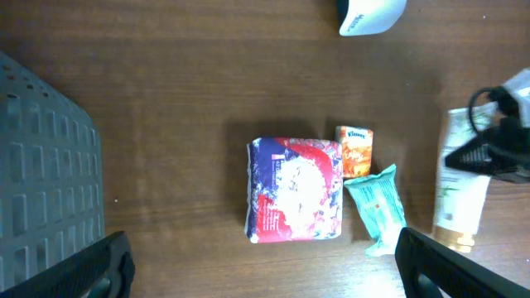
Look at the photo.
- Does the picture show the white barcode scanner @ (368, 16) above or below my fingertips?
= above
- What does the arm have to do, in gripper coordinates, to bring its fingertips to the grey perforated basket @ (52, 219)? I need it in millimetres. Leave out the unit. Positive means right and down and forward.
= (-187, +86, +111)
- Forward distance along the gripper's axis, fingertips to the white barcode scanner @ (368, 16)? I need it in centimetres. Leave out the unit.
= 36.7
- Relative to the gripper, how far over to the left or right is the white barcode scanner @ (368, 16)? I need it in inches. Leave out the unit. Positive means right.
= +5.9
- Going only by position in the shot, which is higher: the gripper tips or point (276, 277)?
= the gripper tips
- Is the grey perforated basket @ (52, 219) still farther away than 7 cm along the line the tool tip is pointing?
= yes
